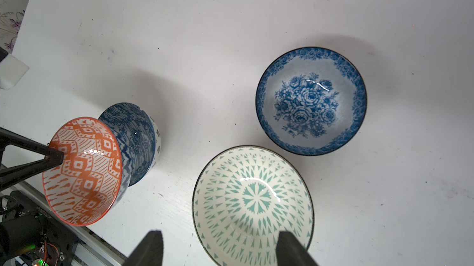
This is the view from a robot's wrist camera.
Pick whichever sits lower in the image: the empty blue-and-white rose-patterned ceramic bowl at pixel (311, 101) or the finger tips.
The finger tips
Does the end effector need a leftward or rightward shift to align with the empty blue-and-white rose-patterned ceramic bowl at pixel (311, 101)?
Right
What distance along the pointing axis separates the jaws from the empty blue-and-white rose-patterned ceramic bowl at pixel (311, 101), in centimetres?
~20.4 centimetres
